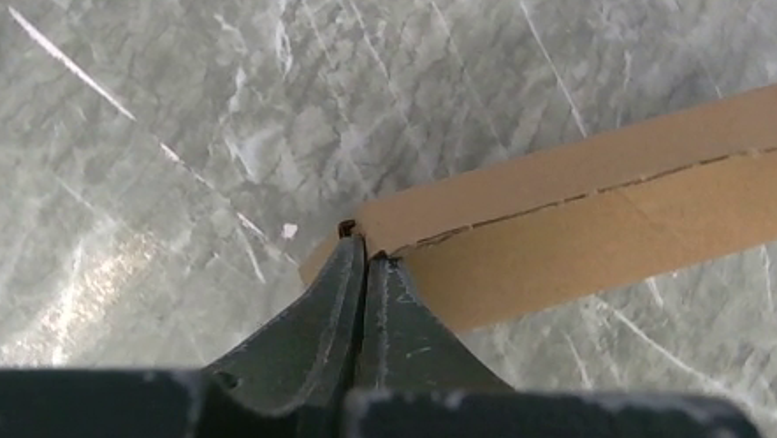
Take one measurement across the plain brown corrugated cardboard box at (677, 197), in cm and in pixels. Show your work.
Physical span ≈ 3.9 cm
Opposite edges: (654, 118), (696, 262)
Apparent span = √((696 - 654)² + (262 - 118)²) = 150 px
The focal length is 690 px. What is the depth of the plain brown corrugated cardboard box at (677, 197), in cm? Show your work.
Depth = focal length · physical span / apparent span = 690 · 3.9 / 150 = 17.9 cm
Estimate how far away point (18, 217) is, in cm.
25.9
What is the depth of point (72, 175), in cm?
26.4
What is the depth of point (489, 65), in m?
0.309
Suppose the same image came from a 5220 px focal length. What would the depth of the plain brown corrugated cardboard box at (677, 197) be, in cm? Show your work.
Depth = focal length · physical span / apparent span = 5220 · 3.9 / 150 = 135.7 cm
